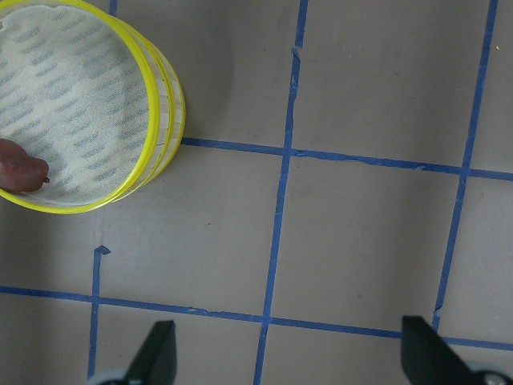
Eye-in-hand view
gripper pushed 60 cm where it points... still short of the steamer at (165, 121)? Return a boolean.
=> false
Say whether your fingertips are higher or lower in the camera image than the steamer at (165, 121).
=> lower
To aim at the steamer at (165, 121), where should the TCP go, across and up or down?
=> left: 11.1 cm; up: 10.6 cm
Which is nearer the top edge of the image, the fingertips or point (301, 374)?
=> the fingertips
